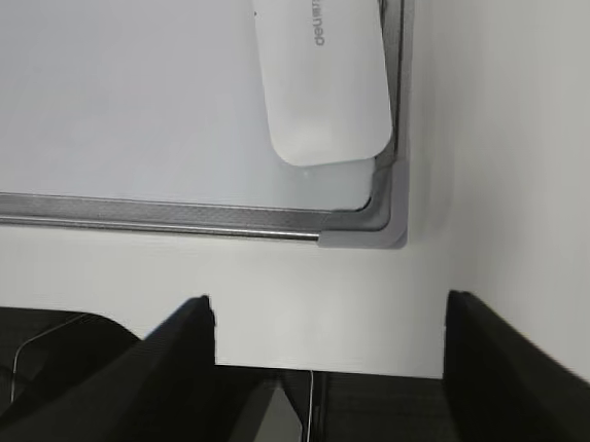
Question: Is the corner cap @ column 387, row 216 on the left or right of the gripper as seen in the photo?
Answer: right

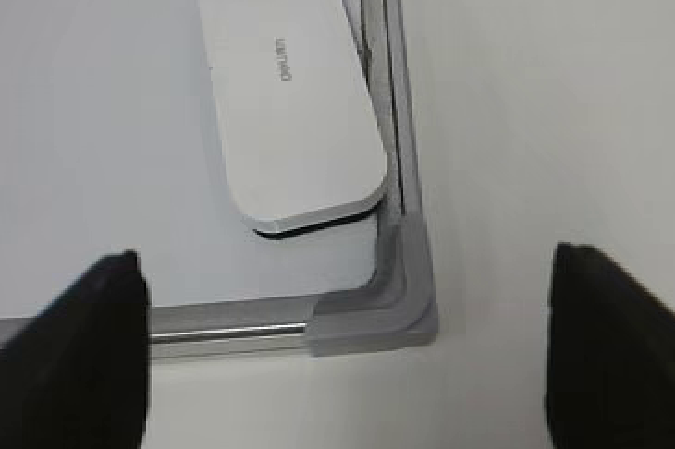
Question: Is the board @ column 89, row 26 on the left or right of the gripper as seen in the photo?
Answer: left

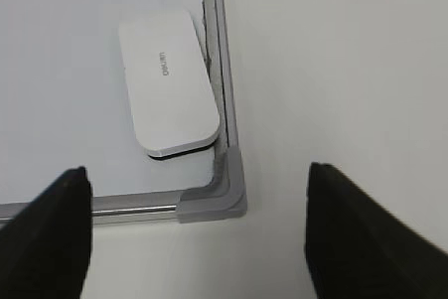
Question: Is the eraser @ column 167, row 84 on the left or right of the gripper as seen in the photo?
Answer: left

